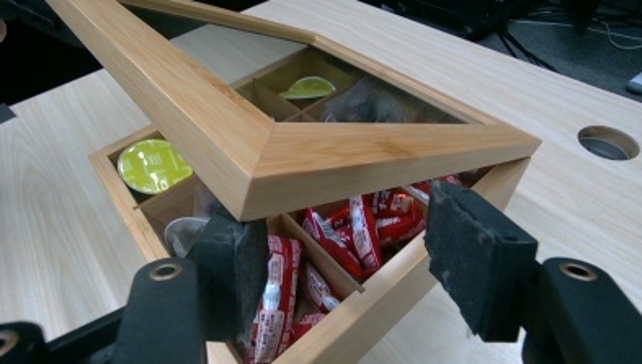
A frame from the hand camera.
pixel x=379, y=98 z-depth = 30 cm
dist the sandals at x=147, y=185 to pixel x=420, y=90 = Not visible
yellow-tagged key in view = No
the yellow capsule at x=151, y=165 z distance from camera = 27 cm
